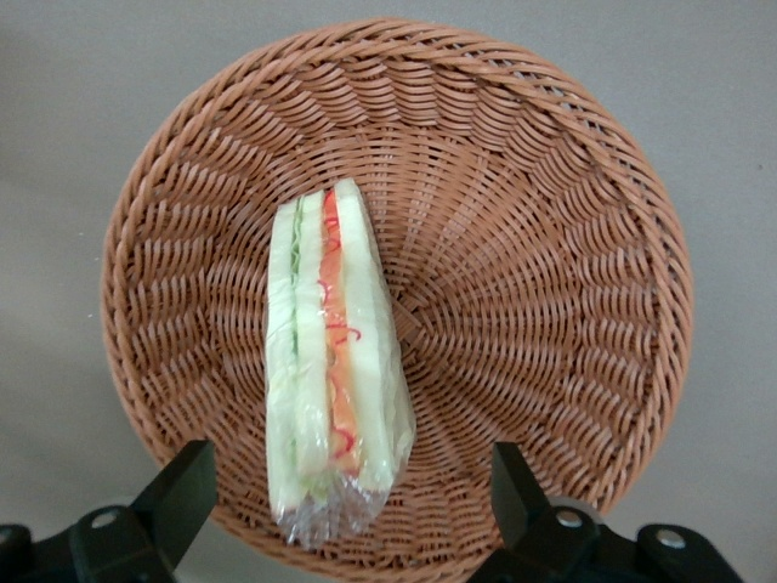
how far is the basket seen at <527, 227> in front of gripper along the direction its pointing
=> 104 mm
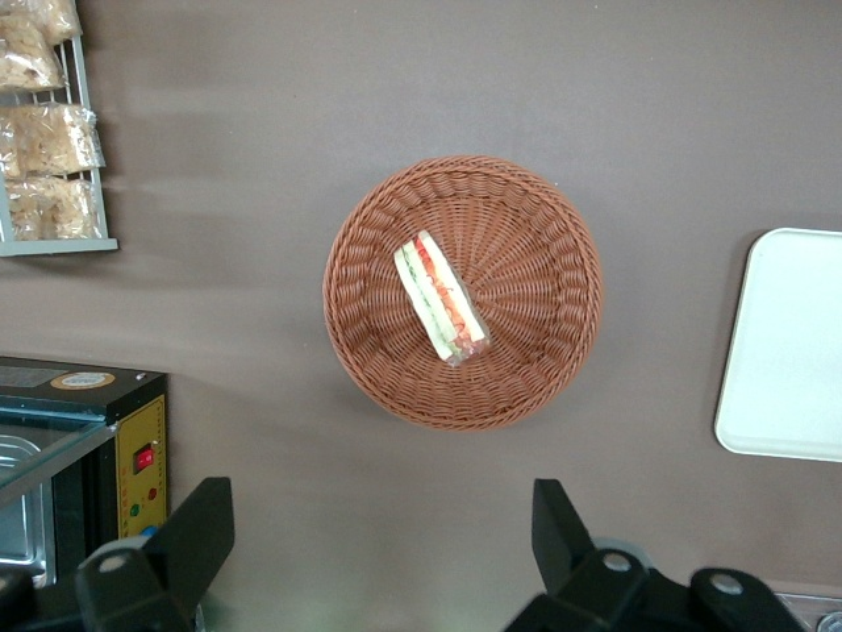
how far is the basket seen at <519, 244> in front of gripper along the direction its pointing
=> 420 mm
